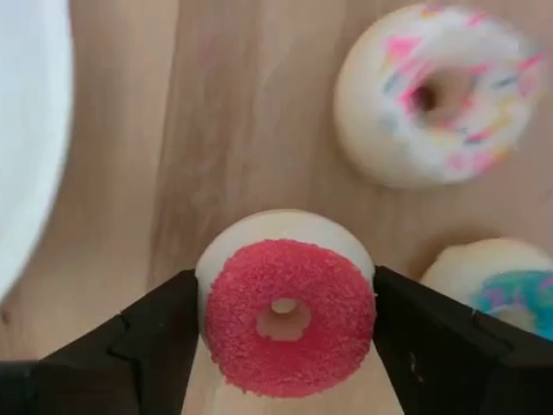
### How far into the scene is pixel x=482, y=254, counting from the camera? No need to be exact.
The estimated depth of pixel x=482, y=254 from the camera is 12 cm.

### pixel x=175, y=228 further than 6.5 cm from cam
(yes/no)
Yes

### For pixel x=129, y=88 and pixel x=509, y=164, which is farther from the camera?
For pixel x=129, y=88 versus pixel x=509, y=164, the deeper object is pixel x=509, y=164.

### camera to pixel x=292, y=257 longer than camera to pixel x=426, y=266? (yes/no)
No

### Compute the depth of pixel x=250, y=334 in camera coordinates. No need to be exact.
Along the camera's viewing axis, pixel x=250, y=334 is 9 cm out.

### What distance separates pixel x=250, y=334 from pixel x=292, y=257? No need to be exact.
The distance of pixel x=250, y=334 from pixel x=292, y=257 is about 2 cm.

### Q: distance between pixel x=175, y=228 and pixel x=129, y=88? No need to be exact.
In the real scene, pixel x=175, y=228 and pixel x=129, y=88 are separated by 4 cm, point to point.

